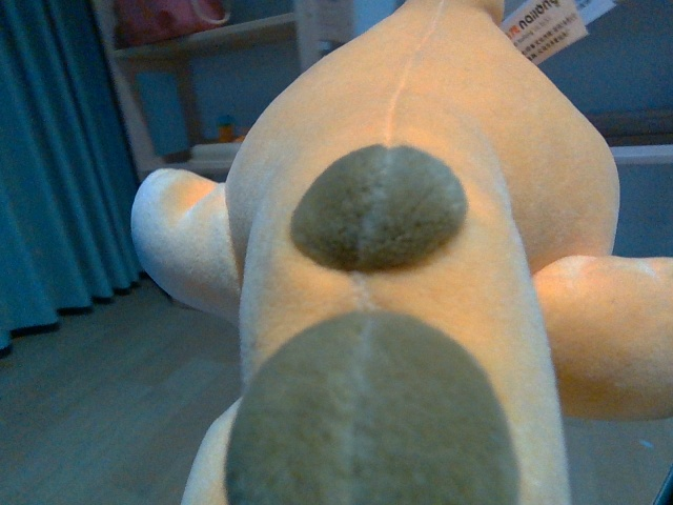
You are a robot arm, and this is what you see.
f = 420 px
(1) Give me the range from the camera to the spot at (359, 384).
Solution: 6.2 cm.
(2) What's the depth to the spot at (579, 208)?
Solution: 10.8 cm.
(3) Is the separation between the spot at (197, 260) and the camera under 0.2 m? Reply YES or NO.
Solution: YES.
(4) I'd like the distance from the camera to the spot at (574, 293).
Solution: 9.7 cm.
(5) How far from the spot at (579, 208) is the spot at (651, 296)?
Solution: 2.8 cm.
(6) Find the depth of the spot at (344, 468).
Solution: 5.6 cm.
